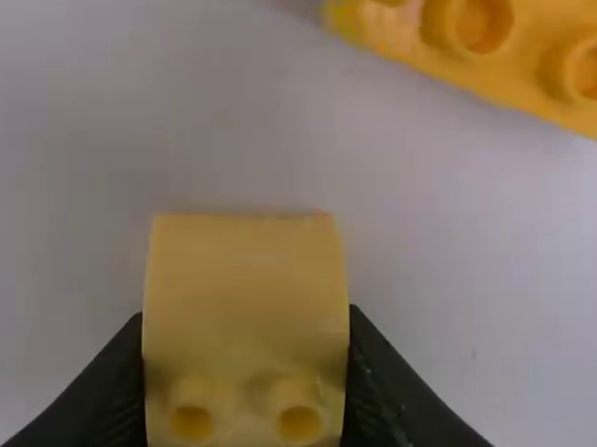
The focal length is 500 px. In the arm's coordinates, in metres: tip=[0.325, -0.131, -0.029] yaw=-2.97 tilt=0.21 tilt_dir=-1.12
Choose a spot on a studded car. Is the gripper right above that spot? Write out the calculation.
Studded car: pixel (542, 10)
Where the gripper would land: (245, 337)
Error right in the image ≈ 0.039 m
Error up in the image ≈ 0.059 m
Image right, in the arm's axes = (cos(yaw), sin(yaw)) = (cos(-2.97), sin(-2.97)) = (-0.985, -0.171)
Image up, in the arm's axes = (-sin(yaw), cos(yaw)) = (0.171, -0.985)
Move = error right × image right + error up × image up = 0.039 × (-0.985, -0.171) + 0.059 × (0.171, -0.985) = (-0.028, -0.065) m
Target = tip + move = (0.325, -0.131) + (-0.028, -0.065) = (0.297, -0.196) m
Distance to move = √((-0.028)² + (-0.065)²) = 0.071 m
Lined up (within 0.02 m)? 0.071 ≥ 0.02, so no
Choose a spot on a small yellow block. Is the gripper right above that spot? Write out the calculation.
Small yellow block: pixel (245, 292)
Where the gripper would land: (245, 337)
Error right in the image ≈ 0.001 m
Error up in the image ≈ 0.018 m
Image right, in the arm's axes = (cos(yaw), sin(yaw)) = (cos(-2.97), sin(-2.97)) = (-0.985, -0.171)
Image up, in the arm's axes = (-sin(yaw), cos(yaw)) = (0.171, -0.985)
Move = error right × image right + error up × image up = 0.001 × (-0.985, -0.171) + 0.018 × (0.171, -0.985) = (0.002, -0.018) m
Target = tip + move = (0.325, -0.131) + (0.002, -0.018) = (0.327, -0.149) m
Distance to move = √(0.002² + (-0.018)²) = 0.018 m
Lined up (within 0.02 m)? 0.018 < 0.02, so yes
